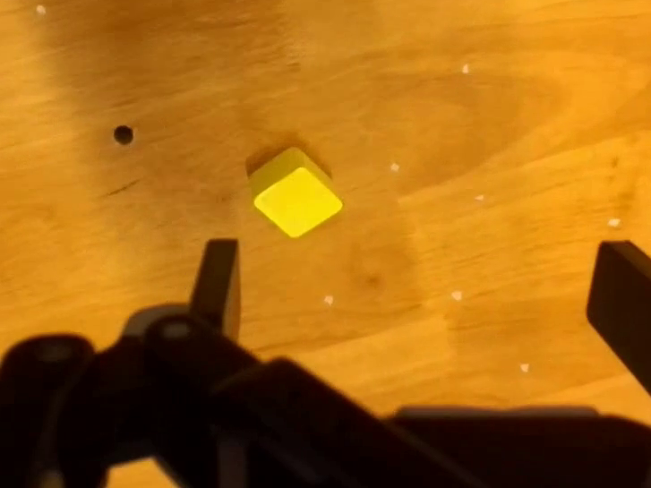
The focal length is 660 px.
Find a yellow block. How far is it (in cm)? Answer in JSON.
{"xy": [295, 198], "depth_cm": 30.3}
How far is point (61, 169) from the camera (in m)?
0.301
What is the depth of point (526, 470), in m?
0.084
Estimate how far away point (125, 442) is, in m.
0.113
